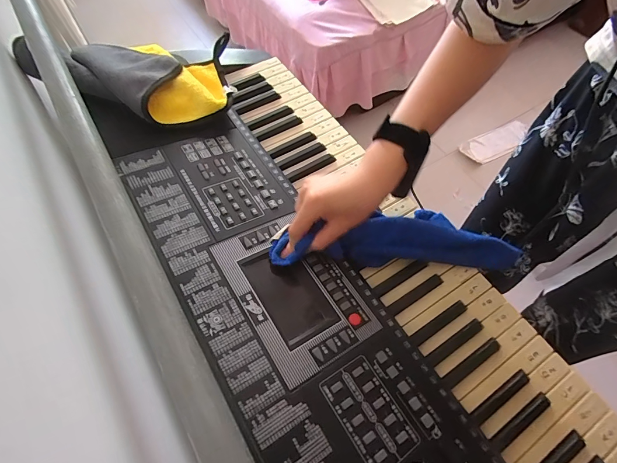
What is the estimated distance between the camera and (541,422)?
1.041 ft

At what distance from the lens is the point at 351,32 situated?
4.111 ft

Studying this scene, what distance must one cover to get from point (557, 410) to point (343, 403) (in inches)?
9.07

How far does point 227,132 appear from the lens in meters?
0.478

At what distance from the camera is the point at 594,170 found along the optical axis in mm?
384

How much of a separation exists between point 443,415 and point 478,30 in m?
0.354

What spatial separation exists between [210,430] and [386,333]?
0.196 metres

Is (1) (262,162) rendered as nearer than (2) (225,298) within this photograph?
No

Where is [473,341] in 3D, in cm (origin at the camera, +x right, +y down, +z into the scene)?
(18.6, 12.4, 35.9)

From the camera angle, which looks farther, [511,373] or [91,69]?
[91,69]

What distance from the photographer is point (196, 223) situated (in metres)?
0.380

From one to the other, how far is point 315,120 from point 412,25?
113.7 cm

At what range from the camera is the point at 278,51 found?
145.2 centimetres

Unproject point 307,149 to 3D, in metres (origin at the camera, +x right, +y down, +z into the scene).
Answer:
(-0.001, -0.123, 0.505)

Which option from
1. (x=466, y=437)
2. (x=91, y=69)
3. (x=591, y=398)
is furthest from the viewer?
(x=91, y=69)

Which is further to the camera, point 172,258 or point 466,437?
point 172,258

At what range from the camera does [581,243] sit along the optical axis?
0.432 metres

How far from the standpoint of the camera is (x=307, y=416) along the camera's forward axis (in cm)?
27.9

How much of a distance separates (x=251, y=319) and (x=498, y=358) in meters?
0.272

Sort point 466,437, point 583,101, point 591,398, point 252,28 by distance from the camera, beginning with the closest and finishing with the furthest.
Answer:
1. point 466,437
2. point 591,398
3. point 583,101
4. point 252,28

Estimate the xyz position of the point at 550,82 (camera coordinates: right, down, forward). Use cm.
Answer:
(120.3, -73.7, 161.5)

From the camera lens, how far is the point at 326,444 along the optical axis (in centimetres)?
26.8

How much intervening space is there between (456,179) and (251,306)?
137.3 cm
